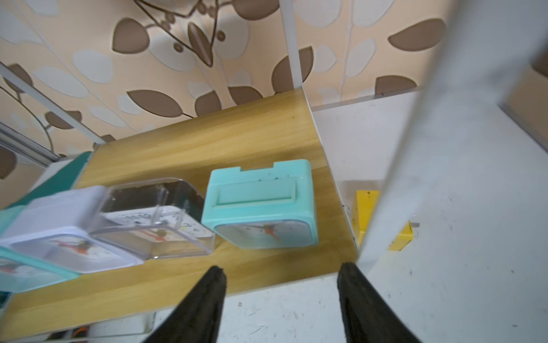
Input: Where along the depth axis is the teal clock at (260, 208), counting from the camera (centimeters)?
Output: 10.1 cm
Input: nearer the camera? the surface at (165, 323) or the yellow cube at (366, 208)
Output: the surface at (165, 323)
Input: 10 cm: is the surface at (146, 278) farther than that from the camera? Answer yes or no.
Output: yes
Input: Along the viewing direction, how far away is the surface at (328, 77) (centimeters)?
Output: 43.9 cm
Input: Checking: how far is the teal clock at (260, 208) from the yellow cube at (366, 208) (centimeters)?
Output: 19.5 cm
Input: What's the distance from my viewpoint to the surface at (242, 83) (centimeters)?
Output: 43.9 cm
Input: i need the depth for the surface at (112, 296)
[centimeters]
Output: 15.2 cm
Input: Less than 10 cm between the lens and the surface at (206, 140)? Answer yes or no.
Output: no
